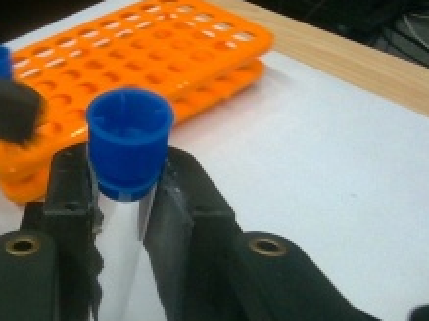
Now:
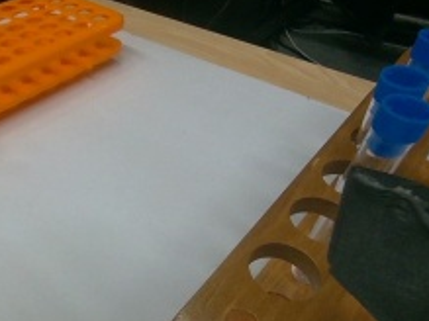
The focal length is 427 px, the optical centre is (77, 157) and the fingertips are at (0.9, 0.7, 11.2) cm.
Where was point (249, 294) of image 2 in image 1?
out of view
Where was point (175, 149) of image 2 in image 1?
[345, 221]
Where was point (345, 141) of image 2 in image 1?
out of view
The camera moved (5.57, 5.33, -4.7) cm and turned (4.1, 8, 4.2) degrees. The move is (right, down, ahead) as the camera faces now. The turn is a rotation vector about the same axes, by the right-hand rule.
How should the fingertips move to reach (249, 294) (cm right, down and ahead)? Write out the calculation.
In image 1: out of view, so can't triangulate
Depth by eye ≈ 13.7 cm
Right of the camera = (x - centre x) * depth / focal length = (249 - 77) * 13.7 / 427 = 5.5 cm
Down from the camera = (y - centre y) * depth / focal length = (294 - 157) * 13.7 / 427 = 4.4 cm
Offset = (right, down, depth) - fingertips = (5.5, 4.4, 13.7) - (0.9, 0.7, 11.2) = (4.6, 3.7, 2.5) cm
If I closed now, would that point be between the fingertips? no
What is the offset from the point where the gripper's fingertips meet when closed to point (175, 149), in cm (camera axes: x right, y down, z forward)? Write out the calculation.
In image 1: (345, 221)
Lens distortion: small
With the camera's turn undone = (345, 221) rotated by (-4.1, -8, -4.2) degrees = (275, 230)
Shift in x = 275 - 175 = 100 px
Pixels from centre = 275 - 77 = 198 px
Depth = (focal length * move right - pixels from centre * move ahead) / shift = (427 * 5.57 - 198 * (-4.7)) / 100 = (2378.39 - (-930.6)) / 100 = 3308.99 / 100 = 33.1 cm
Right of the camera = (x - centre x) * depth / focal length = (175 - 77) * 33.1 / 427 = 7.6 cm
Down from the camera = (y - centre y) * depth / focal length = (149 - 157) * 33.1 / 427 = -0.6 cm
Offset = (right, down, depth) - fingertips = (7.6, -0.6, 33.1) - (0.9, 0.7, 11.2) = (6.7, -1.3, 21.9) cm
If I closed now, would that point be between the fingertips? no
